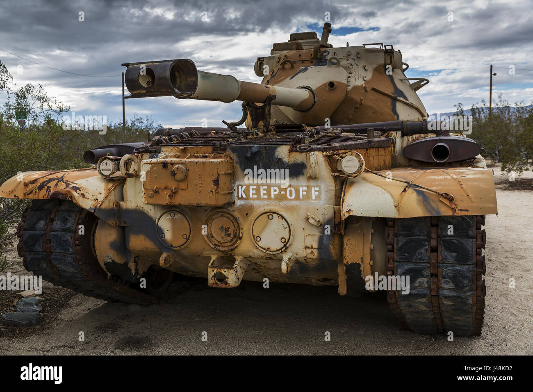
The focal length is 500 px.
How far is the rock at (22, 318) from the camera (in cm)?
527.0
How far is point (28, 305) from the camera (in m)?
5.688
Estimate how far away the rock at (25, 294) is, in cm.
619.5
